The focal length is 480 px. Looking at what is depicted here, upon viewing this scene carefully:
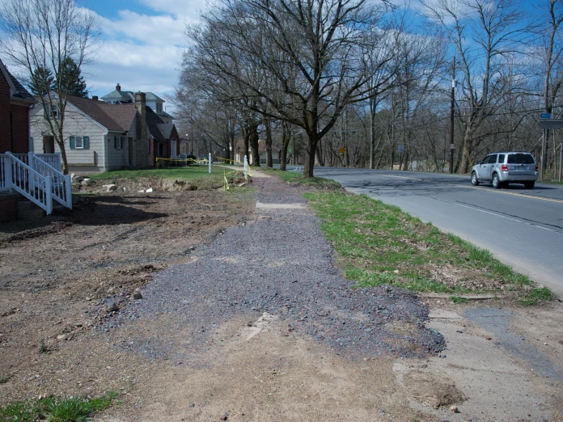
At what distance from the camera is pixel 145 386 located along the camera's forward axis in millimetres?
3926

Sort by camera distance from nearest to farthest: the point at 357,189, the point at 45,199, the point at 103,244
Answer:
1. the point at 103,244
2. the point at 45,199
3. the point at 357,189

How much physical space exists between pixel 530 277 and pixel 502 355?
11.6ft

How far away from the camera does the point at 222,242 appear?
997 cm

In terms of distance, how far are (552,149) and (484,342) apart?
162ft

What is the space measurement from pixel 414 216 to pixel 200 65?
630 inches

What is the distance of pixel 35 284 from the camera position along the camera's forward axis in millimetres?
6767

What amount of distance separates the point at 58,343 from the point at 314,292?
10.4ft

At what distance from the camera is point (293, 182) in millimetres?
25356

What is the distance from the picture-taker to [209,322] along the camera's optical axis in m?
5.32

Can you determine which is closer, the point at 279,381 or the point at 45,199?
the point at 279,381

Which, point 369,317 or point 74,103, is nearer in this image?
point 369,317

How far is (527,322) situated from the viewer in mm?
5698

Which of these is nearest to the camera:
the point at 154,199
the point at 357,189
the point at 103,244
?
the point at 103,244

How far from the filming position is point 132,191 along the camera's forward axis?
24415mm

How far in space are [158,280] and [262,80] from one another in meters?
23.2

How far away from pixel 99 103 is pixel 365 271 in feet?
129

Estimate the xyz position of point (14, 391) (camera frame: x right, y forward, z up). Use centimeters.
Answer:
(-214, 378, -145)

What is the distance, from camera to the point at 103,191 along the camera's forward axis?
24.1 m

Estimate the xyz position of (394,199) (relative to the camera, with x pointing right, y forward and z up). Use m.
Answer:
(4.74, 20.06, 0.49)

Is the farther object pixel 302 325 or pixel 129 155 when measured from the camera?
pixel 129 155

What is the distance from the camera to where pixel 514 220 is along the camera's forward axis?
13.7 meters

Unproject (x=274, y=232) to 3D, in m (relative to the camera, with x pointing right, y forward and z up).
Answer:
(-0.16, 11.12, -0.50)
